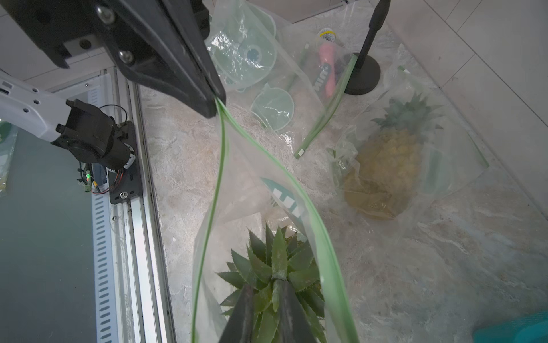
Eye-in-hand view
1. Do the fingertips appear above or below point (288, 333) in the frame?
In the frame, the fingertips are above point (288, 333).
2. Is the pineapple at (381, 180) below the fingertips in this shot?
No.
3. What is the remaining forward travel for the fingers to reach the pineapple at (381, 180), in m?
Looks like 0.206m.
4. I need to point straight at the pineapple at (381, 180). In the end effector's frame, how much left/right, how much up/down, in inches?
It's 7.0in to the right and 1.7in down in the gripper's frame.
